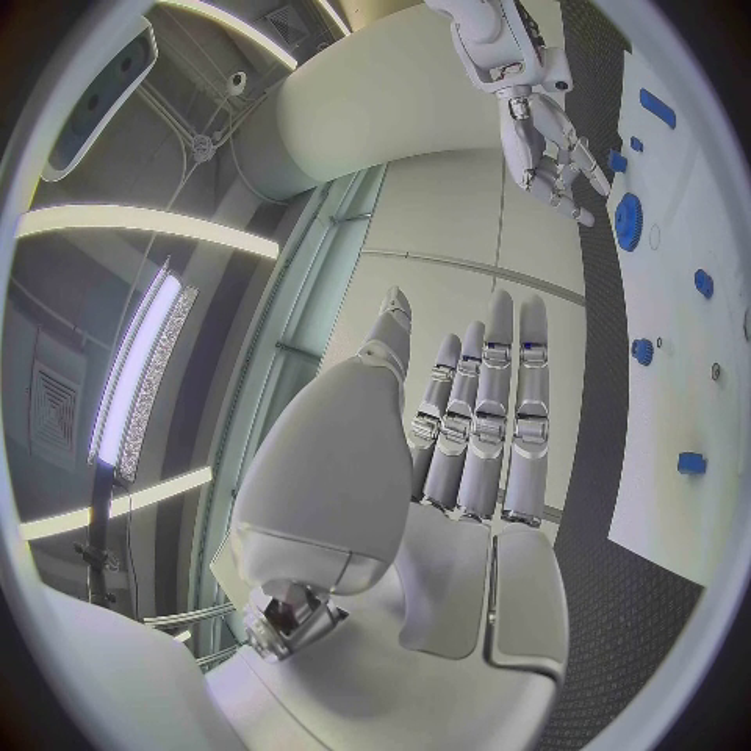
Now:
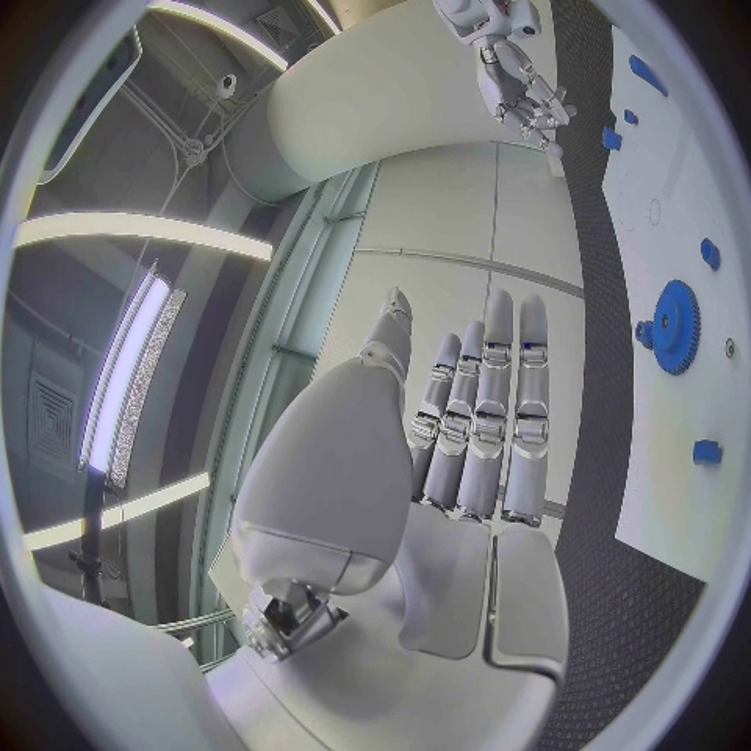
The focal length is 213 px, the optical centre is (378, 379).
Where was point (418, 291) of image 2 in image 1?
[423, 294]
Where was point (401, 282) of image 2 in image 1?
[403, 282]
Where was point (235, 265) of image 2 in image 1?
[241, 262]
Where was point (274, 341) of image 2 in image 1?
[279, 339]
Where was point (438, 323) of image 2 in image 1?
[439, 323]
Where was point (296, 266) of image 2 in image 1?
[302, 265]
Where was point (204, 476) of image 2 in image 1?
[206, 470]
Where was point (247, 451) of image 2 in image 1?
[250, 447]
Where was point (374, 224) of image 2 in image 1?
[381, 226]
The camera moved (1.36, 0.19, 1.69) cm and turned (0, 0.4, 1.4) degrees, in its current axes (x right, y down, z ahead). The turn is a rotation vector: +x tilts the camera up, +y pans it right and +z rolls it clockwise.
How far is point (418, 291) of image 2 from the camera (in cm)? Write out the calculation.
Match in image 1: (423, 294)
Lens distortion: too large to triangulate
Estimated depth ≈ 106.3 cm
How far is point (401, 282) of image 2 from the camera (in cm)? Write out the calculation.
Match in image 1: (403, 282)
Lens distortion: too large to triangulate
Estimated depth ≈ 110.9 cm
